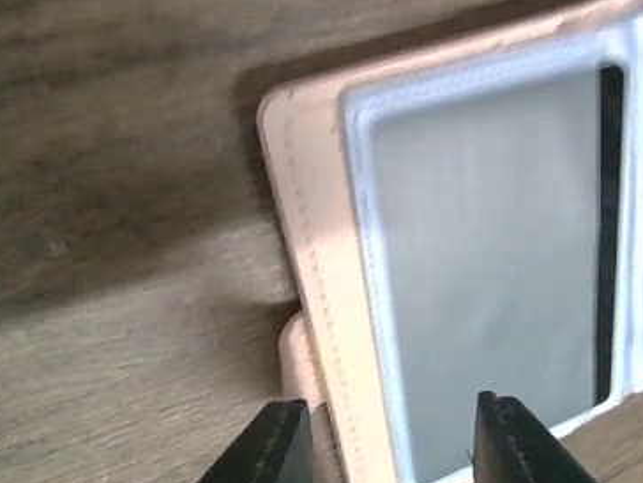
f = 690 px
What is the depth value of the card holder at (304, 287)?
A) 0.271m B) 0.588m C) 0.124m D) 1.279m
C
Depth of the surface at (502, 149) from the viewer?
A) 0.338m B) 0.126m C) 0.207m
B
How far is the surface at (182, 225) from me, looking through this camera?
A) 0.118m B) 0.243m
A
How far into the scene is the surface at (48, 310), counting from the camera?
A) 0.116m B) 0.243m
A
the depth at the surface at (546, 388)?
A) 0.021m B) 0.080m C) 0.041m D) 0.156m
D
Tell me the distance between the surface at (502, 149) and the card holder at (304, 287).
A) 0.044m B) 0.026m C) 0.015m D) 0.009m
A
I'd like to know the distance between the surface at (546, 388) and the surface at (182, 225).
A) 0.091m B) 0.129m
A
